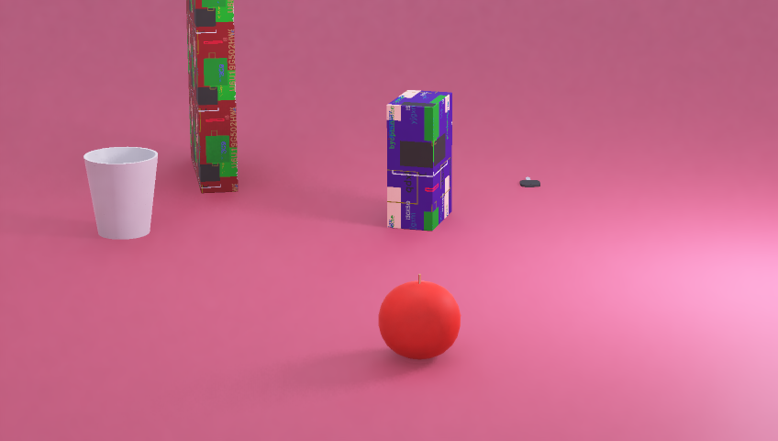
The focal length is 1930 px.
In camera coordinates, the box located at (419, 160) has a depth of two hundred forty centimetres.
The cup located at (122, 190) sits two hundred thirty-six centimetres from the camera.
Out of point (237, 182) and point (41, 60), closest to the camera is point (237, 182).
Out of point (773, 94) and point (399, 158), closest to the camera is point (399, 158).
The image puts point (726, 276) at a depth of two hundred twenty-three centimetres.
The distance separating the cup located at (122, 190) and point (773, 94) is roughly one hundred thirty-one centimetres.
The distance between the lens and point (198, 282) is two hundred twenty-one centimetres.
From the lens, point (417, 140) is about two hundred thirty-nine centimetres away.
